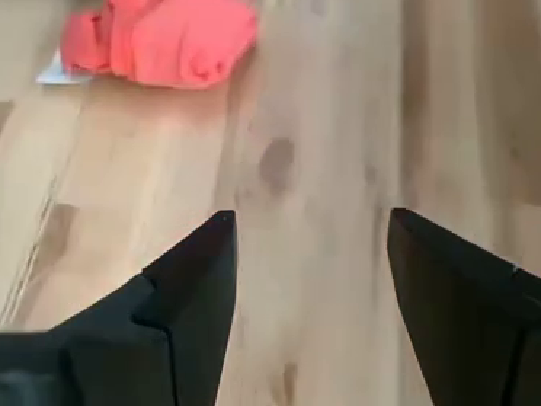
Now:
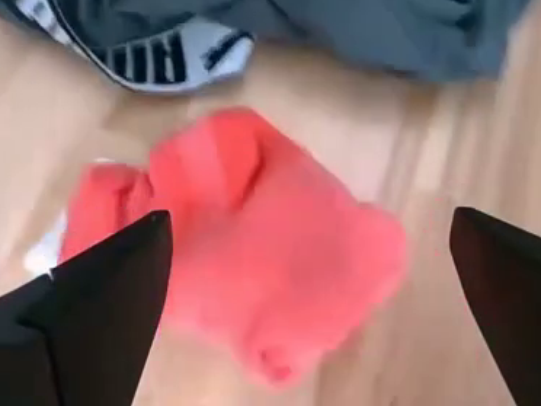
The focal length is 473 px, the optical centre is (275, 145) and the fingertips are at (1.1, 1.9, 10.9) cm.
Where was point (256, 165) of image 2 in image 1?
out of view
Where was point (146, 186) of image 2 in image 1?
[110, 9]
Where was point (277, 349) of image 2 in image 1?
[199, 56]
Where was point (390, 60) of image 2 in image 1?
out of view
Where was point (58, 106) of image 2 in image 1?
[36, 6]
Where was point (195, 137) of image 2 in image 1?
out of view
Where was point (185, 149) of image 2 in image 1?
out of view
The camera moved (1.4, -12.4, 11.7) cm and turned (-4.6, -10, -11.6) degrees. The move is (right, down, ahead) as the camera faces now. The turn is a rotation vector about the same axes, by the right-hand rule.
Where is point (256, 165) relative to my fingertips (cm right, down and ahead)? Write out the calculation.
In image 1: out of view, so can't triangulate
Depth by eye ~ 14.8 cm
Right of the camera = (x - centre x) * depth / focal length = (256 - 275) * 14.8 / 473 = -0.6 cm
Down from the camera = (y - centre y) * depth / focal length = (165 - 145) * 14.8 / 473 = 0.6 cm
From the fingertips = (right, down, depth) - fingertips = (-0.6, 0.6, 14.8) - (1.1, 1.9, 10.9) = (-1.7, -1.3, 3.9) cm
Would closing now pinch that exact spot? no
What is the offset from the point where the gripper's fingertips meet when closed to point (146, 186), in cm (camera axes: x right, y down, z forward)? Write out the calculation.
In image 1: (110, 9)
Lens distortion: small
Corrected for the turn = (110, 9) rotated by (4.6, 10, 11.6) degrees = (228, -49)
Parallax in y = -49 - 186 = -235 px
Pixels from centre = -49 - 145 = -194 px
Depth = (focal length * move down - pixels from centre * move ahead) / parallax = (473 * (-12.4) - (-194) * 11.7) / (-235) = (-5865.2 - (-2269.8)) / (-235) = -3595.4 / (-235) = 15.3 cm
Right of the camera = (x - centre x) * depth / focal length = (146 - 275) * 15.3 / 473 = -4.2 cm
Down from the camera = (y - centre y) * depth / focal length = (186 - 145) * 15.3 / 473 = 1.3 cm
From the fingertips = (right, down, depth) - fingertips = (-4.2, 1.3, 15.3) - (1.1, 1.9, 10.9) = (-5.3, -0.6, 4.4) cm
Would closing now pinch that exact spot? no
